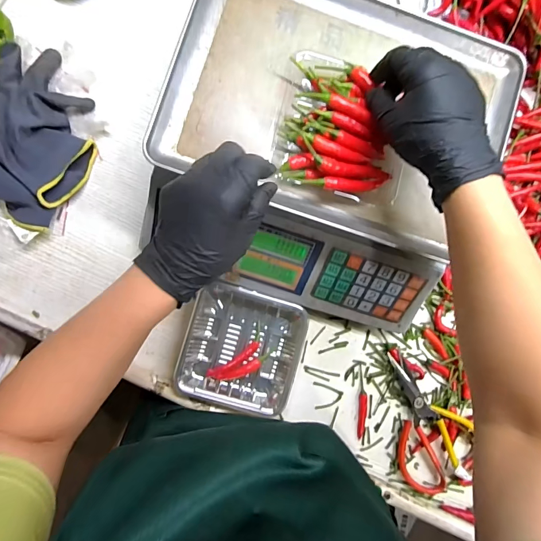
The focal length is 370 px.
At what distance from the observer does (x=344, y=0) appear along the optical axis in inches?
15.04

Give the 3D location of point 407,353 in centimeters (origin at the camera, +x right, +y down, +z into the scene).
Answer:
(17.9, 10.8, 48.8)

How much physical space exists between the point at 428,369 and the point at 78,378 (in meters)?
0.415

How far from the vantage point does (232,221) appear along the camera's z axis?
27.6 cm

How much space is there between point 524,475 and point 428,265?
215 millimetres

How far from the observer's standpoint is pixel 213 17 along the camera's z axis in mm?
365

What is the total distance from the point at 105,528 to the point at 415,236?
344 millimetres

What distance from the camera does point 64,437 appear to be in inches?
12.06

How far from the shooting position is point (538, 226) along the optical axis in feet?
1.605

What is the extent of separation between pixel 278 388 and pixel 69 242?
311 millimetres

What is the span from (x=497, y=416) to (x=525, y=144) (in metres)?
0.410

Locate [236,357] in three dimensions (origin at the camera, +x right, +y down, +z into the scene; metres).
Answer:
(-0.040, 0.104, 0.441)

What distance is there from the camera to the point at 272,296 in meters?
0.444

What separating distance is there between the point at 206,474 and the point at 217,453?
0.74 inches

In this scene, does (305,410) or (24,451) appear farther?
(305,410)

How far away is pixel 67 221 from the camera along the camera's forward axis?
45.6 centimetres

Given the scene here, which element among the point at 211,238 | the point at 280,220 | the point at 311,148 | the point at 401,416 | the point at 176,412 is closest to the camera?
the point at 211,238

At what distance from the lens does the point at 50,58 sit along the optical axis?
45.0 centimetres

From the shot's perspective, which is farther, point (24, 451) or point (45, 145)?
point (45, 145)

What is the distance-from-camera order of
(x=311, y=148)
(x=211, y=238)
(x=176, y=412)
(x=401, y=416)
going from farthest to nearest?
(x=401, y=416) > (x=176, y=412) > (x=311, y=148) > (x=211, y=238)

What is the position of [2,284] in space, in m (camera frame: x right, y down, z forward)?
(-0.328, 0.018, 0.451)

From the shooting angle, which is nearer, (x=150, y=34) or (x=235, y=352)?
(x=235, y=352)

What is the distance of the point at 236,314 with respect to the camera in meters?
0.449
